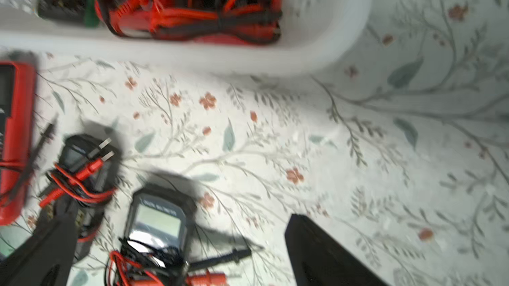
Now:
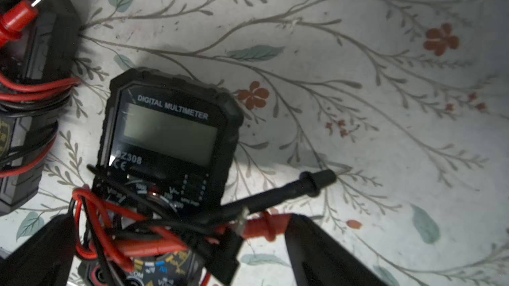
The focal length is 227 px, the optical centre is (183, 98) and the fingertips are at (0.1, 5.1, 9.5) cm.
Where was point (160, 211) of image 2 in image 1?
[153, 266]
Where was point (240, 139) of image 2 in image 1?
[201, 226]
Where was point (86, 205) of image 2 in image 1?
[116, 260]
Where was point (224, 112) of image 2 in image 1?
[184, 211]
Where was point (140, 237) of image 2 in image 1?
[141, 277]
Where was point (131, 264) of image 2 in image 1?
out of view
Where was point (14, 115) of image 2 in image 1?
[87, 208]
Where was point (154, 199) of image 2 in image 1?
[150, 258]
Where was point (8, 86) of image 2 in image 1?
[87, 194]
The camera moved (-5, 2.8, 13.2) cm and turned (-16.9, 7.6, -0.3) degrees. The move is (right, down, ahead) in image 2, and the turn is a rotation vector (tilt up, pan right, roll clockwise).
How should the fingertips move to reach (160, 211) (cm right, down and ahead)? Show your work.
In image 1: (153, 266)
Lens distortion: small, but non-square pixels can throw off triangulation
Depth: about 10.4 cm
Right of the camera: about -1.0 cm
Down from the camera: about 4.9 cm
From the fingertips = (right, down, depth) - fingertips = (-1.0, 4.9, 10.4) - (0.1, 5.1, 9.5) = (-1.1, -0.2, 0.9) cm
Between the fingers? maybe
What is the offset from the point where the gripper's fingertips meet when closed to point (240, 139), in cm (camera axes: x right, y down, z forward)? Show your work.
In image 1: (201, 226)
Lens distortion: small
Without the rotation = (201, 226) rotated by (16.9, -7.6, 0.3) degrees = (170, 148)
Disparity in x = 170 - 240 = -70 px
Pixels from centre = 170 - 183 = -13 px
Depth = (focal length * move right - pixels from centre * move ahead) / disparity = (227 * (-5) - (-13) * 13.2) / (-70) = (-1135 - (-171.6)) / (-70) = -963.4 / (-70) = 13.8 cm
Right of the camera = (x - centre x) * depth / focal length = (240 - 183) * 13.8 / 227 = 3.5 cm
Down from the camera = (y - centre y) * depth / focal length = (139 - 98) * 13.8 / 227 = 2.5 cm
From the fingertips = (right, down, depth) - fingertips = (3.5, 2.5, 13.8) - (0.1, 5.1, 9.5) = (3.4, -2.6, 4.3) cm
Between the fingers? no
